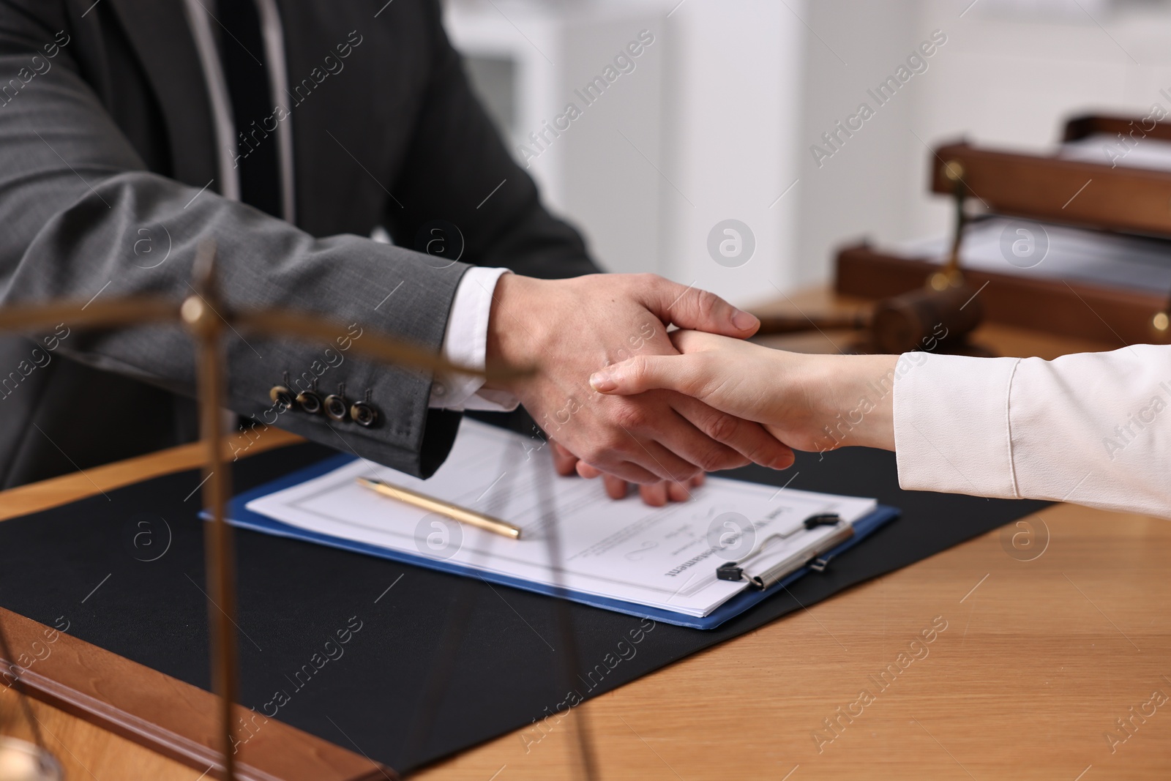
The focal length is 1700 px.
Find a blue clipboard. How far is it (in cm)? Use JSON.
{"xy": [501, 580], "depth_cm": 89.6}
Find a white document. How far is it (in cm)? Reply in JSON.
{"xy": [580, 521], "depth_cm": 97.4}
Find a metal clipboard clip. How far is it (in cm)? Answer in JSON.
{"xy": [793, 558], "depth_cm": 91.5}
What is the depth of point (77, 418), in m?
1.20
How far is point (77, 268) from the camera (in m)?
1.01
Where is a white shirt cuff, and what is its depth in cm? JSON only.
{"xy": [954, 424], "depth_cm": 90.2}
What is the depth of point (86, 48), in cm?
114.3
